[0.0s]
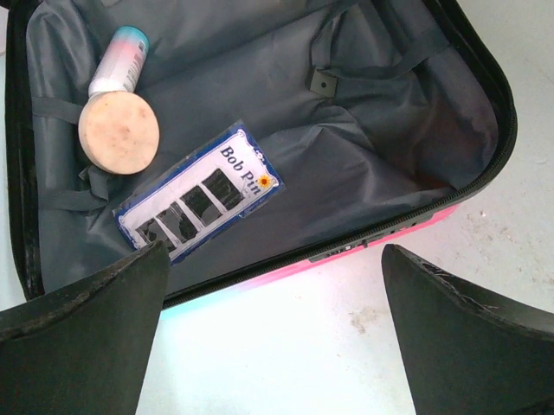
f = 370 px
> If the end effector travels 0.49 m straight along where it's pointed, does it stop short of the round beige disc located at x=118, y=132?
no
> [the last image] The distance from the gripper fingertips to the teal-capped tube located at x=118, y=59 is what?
It measures 0.388 m.
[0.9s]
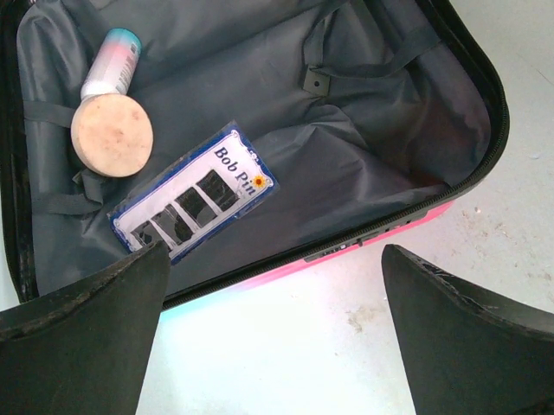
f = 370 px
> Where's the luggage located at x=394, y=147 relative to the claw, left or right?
From what I can see, right.
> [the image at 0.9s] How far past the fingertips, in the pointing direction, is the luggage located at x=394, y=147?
About 0.196 m, forward only.
